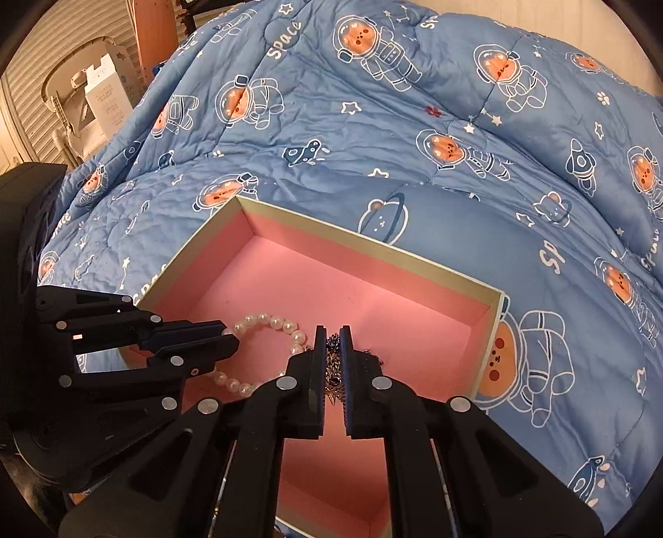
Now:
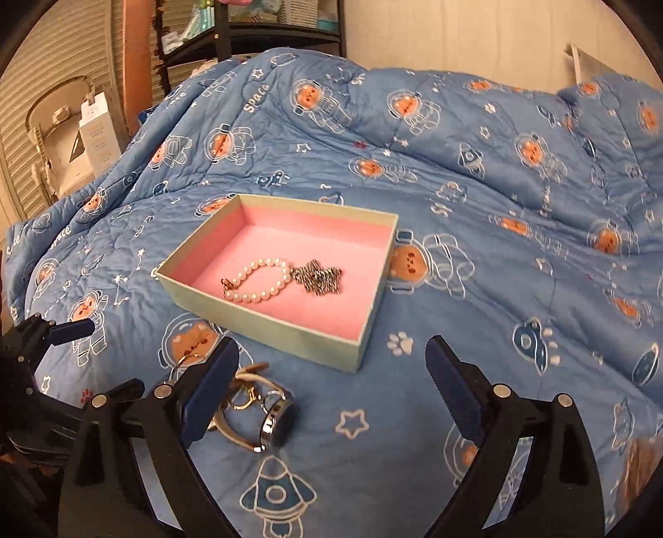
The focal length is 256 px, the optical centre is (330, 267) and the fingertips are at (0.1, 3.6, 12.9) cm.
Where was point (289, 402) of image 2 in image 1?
out of view
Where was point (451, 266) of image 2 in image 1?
[547, 373]
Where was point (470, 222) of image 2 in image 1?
[582, 285]
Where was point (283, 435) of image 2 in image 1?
out of view
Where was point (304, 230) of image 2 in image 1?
[338, 265]
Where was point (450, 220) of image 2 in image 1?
[561, 282]
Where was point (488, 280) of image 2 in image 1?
[582, 399]
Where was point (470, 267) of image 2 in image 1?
[570, 378]
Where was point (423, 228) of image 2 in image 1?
[525, 293]
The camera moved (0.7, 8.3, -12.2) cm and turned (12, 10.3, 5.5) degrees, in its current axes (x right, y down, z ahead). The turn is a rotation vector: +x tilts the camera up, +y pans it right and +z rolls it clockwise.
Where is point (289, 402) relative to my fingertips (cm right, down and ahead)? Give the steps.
Same point in image 1: out of view, so can't triangulate
Depth ≈ 14.6 cm
Right of the camera ≈ -2.7 cm
Down from the camera ≈ 8.7 cm
Offset = (right, down, depth) − fingertips = (-2.7, 8.7, 14.6) − (0.1, 3.6, 12.9) = (-2.8, 5.1, 1.7) cm
Would the fingertips close on that exact spot? no
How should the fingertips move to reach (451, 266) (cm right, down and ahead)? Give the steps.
Same point in image 1: (547, 373)
Lens distortion: too large to triangulate
Depth ≈ 24.3 cm
Right of the camera ≈ 12.4 cm
Down from the camera ≈ 0.0 cm
Offset = (right, down, depth) − fingertips = (12.4, 0.0, 24.3) − (0.1, 3.6, 12.9) = (12.3, -3.6, 11.4) cm
Would the fingertips close on that exact spot? no
